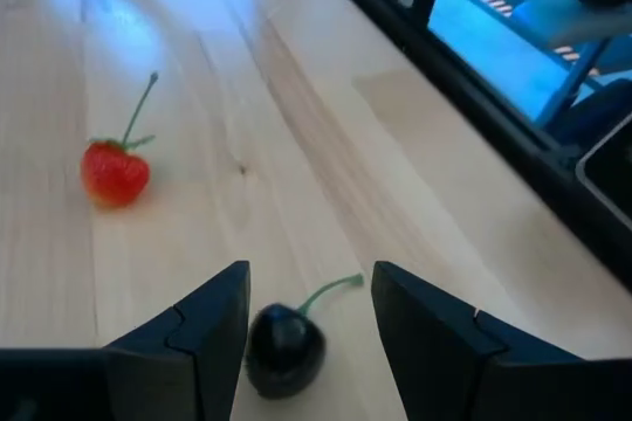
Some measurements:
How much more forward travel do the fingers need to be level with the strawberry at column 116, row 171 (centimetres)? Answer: 5.2cm.
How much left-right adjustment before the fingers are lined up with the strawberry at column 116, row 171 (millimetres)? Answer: 76mm to the left.
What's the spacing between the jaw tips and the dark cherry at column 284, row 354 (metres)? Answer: 0.022m.
